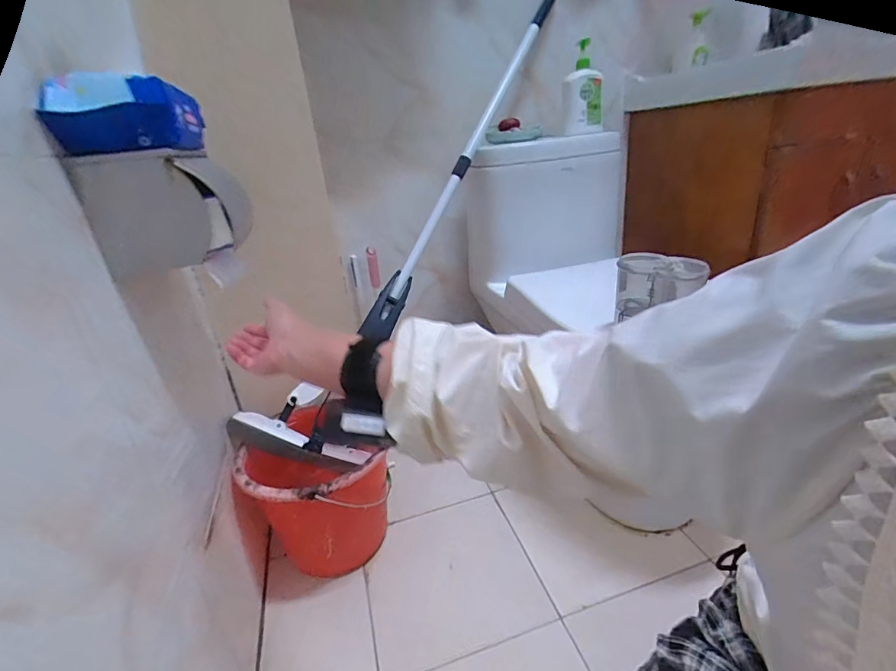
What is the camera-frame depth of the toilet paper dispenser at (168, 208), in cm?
54.6
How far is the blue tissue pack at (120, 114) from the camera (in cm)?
49.5
